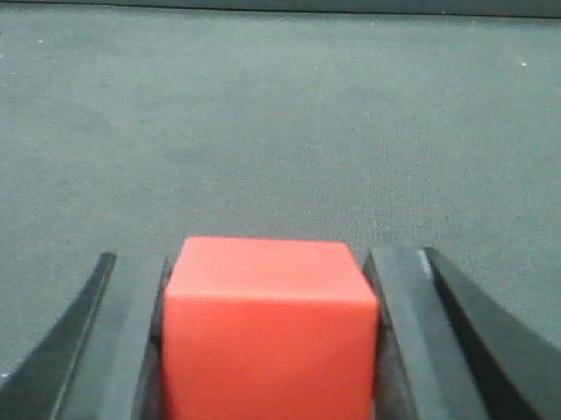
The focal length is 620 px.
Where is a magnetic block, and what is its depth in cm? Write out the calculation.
Pixel: (269, 320)
Opposite edges: (162, 340), (375, 340)
Size in pixels = 375 - 162 = 213 px
True size ≈ 3.1 cm
Distance from the camera = focal length · true size / size in pixels = 620 · 3.1 / 213 = 9.0 cm
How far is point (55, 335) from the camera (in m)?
0.09
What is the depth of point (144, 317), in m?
0.09
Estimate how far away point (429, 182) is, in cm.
60.0
